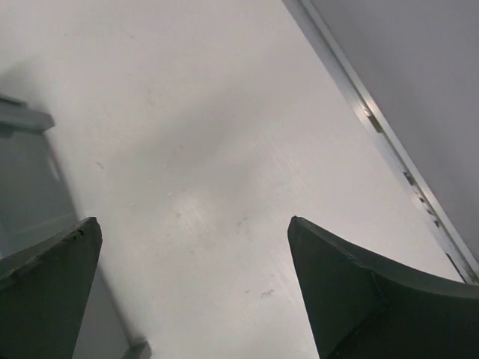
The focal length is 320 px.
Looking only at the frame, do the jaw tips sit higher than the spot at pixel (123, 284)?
Yes
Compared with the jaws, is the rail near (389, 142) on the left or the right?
Right
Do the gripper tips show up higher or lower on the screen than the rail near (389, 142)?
Lower
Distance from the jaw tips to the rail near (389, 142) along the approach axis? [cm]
18.9cm
